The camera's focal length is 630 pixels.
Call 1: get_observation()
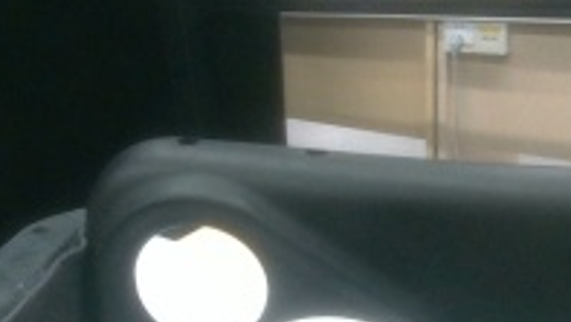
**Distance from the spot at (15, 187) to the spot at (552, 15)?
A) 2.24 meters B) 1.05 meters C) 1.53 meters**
B

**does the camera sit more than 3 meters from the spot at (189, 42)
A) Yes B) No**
B

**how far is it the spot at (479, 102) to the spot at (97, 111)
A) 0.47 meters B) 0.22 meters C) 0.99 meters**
C

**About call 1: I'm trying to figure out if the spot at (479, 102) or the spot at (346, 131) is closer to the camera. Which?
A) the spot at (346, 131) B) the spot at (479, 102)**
B

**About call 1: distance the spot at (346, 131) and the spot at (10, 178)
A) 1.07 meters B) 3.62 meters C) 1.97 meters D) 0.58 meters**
A

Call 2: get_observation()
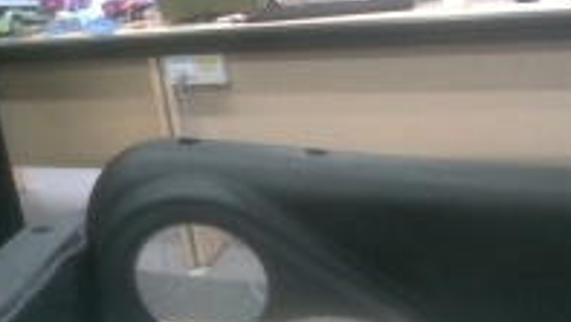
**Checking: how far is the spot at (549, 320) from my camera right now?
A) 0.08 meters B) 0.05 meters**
A

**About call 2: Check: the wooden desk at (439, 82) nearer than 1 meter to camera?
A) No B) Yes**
A

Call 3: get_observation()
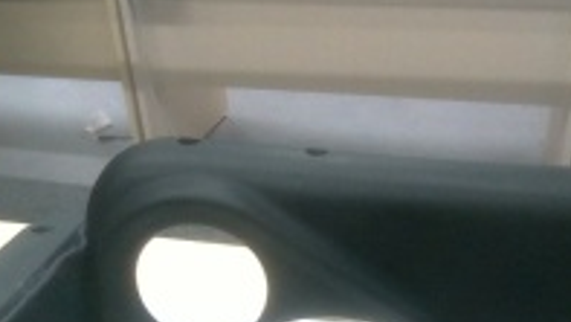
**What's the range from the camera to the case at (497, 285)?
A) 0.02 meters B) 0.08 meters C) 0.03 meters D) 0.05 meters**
B

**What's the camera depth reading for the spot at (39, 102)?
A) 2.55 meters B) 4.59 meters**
A

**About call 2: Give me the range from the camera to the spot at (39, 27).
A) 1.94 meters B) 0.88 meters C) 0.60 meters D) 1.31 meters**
A

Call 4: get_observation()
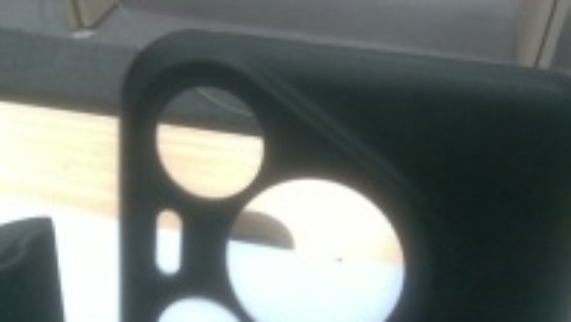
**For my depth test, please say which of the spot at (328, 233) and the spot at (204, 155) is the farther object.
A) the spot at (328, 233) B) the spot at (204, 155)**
B

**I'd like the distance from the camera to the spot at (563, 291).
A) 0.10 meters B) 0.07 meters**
A

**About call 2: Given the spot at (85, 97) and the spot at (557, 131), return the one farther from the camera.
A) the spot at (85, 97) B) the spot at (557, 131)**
A

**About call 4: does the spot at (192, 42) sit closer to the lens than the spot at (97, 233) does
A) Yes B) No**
A

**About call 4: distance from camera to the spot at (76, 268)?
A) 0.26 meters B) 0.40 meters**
A

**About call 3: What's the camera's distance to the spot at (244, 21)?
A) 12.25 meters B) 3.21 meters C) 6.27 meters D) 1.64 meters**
D

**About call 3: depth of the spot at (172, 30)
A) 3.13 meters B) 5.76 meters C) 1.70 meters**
C

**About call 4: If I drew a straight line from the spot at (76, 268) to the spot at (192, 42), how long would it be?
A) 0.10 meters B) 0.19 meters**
B

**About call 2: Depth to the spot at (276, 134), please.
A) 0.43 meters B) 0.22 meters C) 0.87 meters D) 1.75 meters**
D

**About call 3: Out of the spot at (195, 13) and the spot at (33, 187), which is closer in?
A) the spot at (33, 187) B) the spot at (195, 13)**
B

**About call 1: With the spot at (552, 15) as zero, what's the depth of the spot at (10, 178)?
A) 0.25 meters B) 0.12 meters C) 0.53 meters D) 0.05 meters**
A

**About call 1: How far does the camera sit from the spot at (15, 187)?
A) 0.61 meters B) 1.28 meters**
B

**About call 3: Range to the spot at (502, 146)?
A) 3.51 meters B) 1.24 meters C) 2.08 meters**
C

